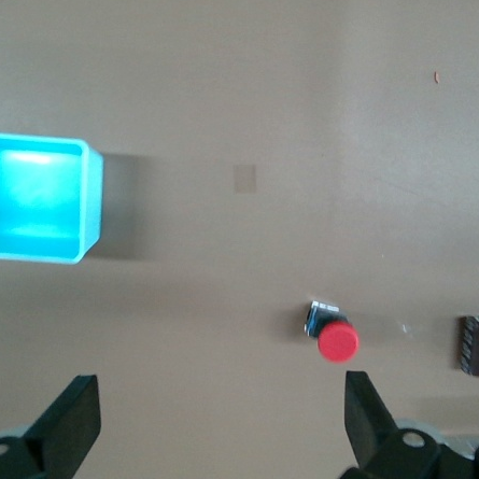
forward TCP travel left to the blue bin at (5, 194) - 28 centimetres
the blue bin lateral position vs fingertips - 25 centimetres left
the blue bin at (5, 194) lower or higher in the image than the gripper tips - higher
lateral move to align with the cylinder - 26 centimetres right
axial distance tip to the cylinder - 29 centimetres
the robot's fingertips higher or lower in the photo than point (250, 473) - higher
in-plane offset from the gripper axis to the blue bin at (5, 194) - 25 centimetres left, 7 centimetres up
